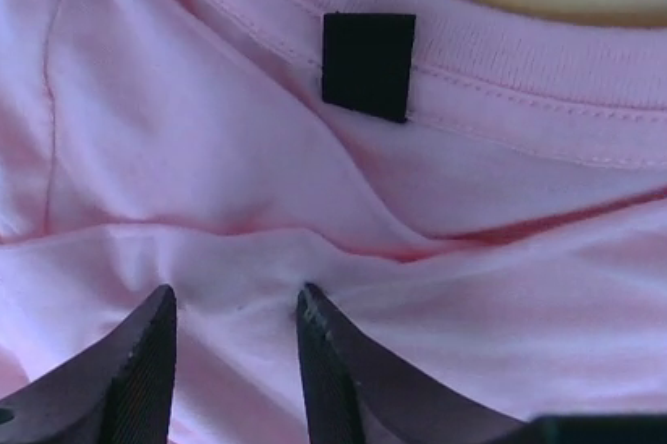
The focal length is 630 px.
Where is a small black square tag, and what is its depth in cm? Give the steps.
Position in the image: (366, 51)
Opposite edges: (364, 112), (370, 13)
Size in the image = √((370 − 364)² + (112 − 13)²) = 99 px
True size ≈ 1.8 cm
Distance = focal length × true size / size in the image = 630 × 1.8 / 99 = 11.5 cm
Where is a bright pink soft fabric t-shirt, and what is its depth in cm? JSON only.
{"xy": [84, 10], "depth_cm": 12.6}
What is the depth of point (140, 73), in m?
0.129
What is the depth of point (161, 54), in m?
0.126
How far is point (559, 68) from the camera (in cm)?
10.7
